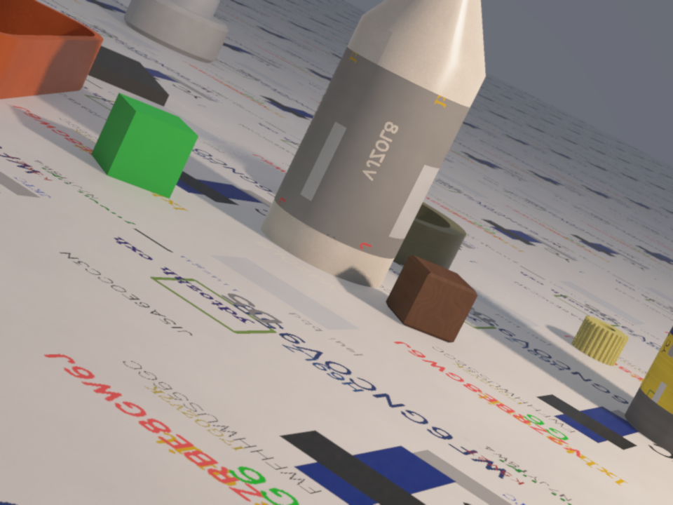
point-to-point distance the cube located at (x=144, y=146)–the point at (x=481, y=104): 227 centimeters
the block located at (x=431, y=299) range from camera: 61 centimeters
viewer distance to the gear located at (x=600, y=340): 74 centimeters
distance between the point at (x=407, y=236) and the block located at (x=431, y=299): 13 centimeters
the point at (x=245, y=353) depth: 46 centimeters
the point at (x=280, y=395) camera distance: 44 centimeters
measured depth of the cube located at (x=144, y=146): 62 centimeters
